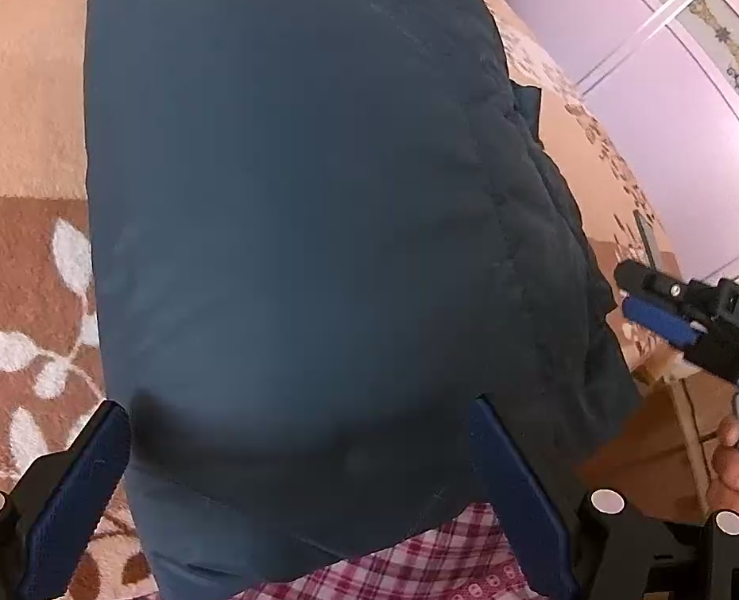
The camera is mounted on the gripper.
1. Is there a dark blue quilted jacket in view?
Yes
